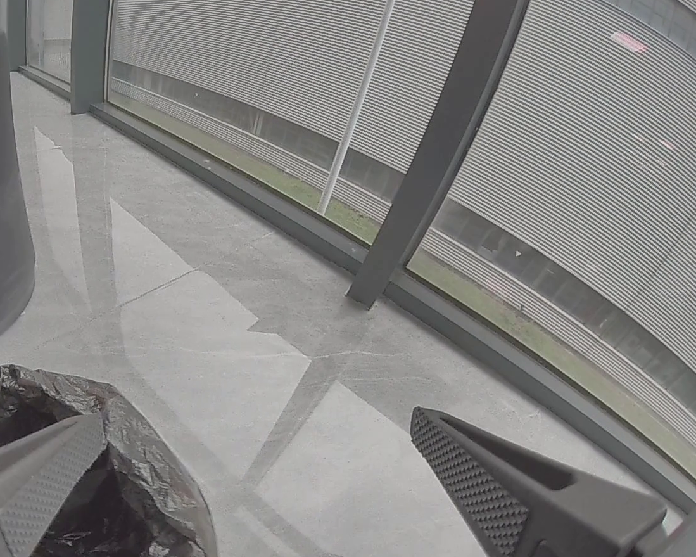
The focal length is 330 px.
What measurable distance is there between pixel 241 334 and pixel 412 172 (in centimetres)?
39.7

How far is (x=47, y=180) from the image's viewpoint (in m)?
0.597

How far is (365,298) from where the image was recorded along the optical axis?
0.679m

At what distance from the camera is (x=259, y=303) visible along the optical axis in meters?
0.589

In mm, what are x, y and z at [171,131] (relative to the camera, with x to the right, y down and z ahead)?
(-551, -479, 890)

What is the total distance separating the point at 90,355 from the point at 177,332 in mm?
141

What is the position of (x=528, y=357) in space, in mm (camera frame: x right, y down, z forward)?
(376, 161, 666)

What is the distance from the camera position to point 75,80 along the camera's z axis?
0.850m

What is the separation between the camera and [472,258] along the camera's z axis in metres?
0.659

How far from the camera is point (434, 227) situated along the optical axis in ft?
2.215

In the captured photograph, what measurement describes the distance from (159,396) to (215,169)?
0.646 meters

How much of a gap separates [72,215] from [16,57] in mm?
2166

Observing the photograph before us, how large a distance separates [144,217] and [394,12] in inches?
26.89

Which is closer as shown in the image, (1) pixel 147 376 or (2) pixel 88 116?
(1) pixel 147 376

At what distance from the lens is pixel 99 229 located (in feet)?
1.834

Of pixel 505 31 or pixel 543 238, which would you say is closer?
pixel 505 31

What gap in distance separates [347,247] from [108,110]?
3.520 ft

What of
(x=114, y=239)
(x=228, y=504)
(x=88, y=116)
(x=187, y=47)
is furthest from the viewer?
(x=88, y=116)

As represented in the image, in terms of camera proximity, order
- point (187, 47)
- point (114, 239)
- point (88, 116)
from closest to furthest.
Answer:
point (114, 239) → point (187, 47) → point (88, 116)

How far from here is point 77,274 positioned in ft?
1.499

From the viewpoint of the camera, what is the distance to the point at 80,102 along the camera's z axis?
0.914m

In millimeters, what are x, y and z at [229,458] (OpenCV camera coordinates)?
(-137, 232, 373)

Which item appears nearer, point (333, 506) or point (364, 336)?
point (333, 506)
